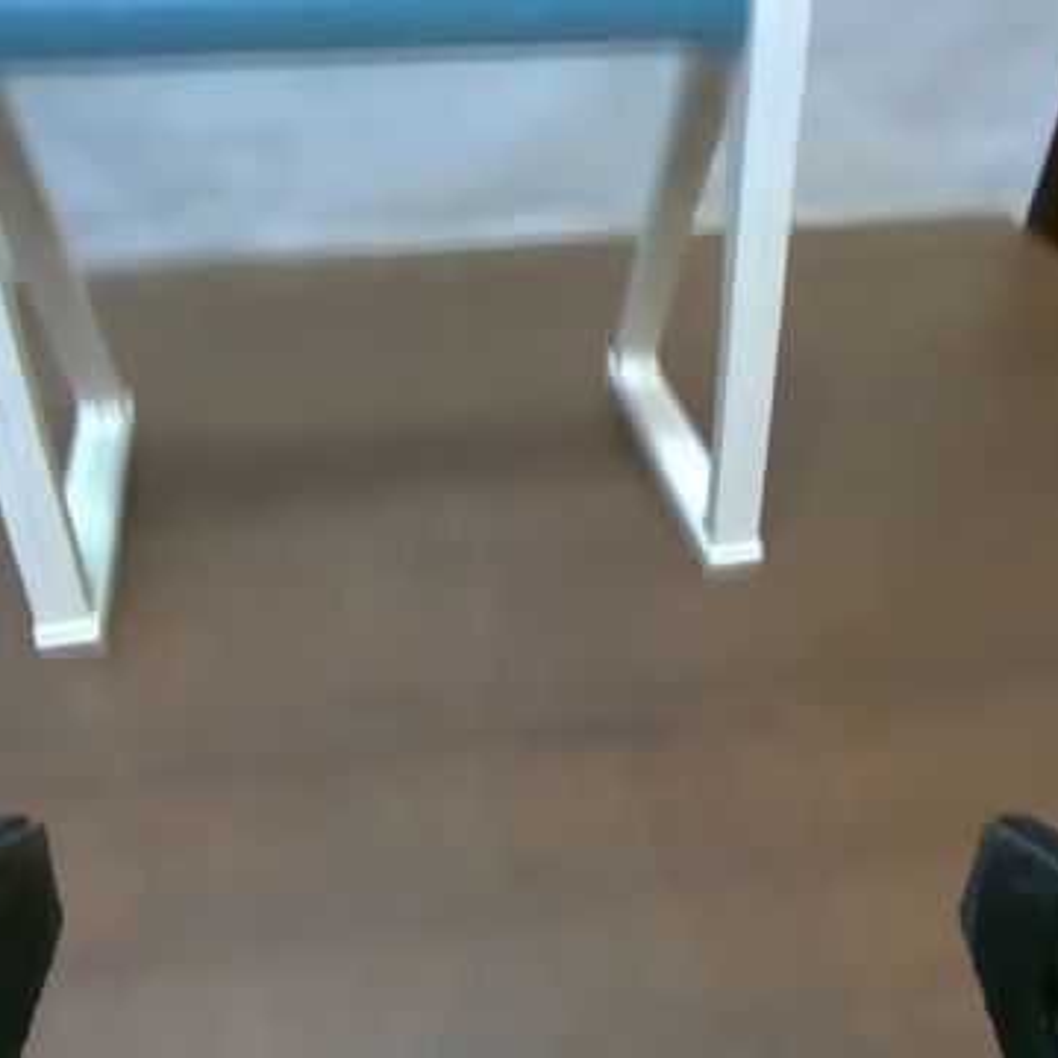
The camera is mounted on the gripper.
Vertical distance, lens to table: 314 mm
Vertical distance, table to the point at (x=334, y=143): 73 mm
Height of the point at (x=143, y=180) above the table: 56 mm
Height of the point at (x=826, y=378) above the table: 0 mm
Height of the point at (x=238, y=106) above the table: 97 mm
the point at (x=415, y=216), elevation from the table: 23 mm
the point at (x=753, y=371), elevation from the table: 95 mm
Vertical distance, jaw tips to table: 224 mm
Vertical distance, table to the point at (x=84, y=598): 23 mm
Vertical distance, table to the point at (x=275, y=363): 0 mm
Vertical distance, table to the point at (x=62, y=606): 21 mm
